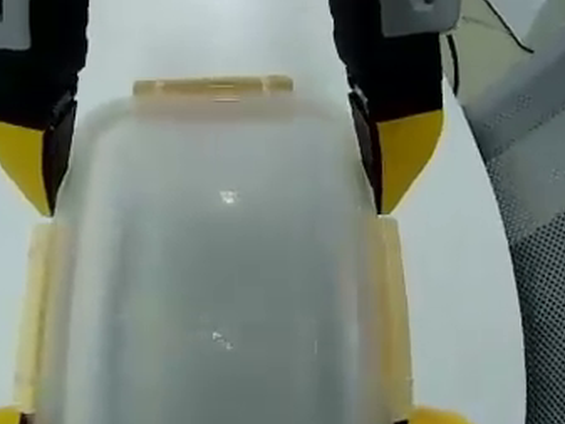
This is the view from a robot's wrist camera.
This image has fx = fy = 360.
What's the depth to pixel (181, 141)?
15.6 cm
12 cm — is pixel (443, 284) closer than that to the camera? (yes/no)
No
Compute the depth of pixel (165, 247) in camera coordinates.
13.9 cm
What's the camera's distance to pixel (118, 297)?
12.9 cm
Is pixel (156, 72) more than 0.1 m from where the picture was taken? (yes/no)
Yes
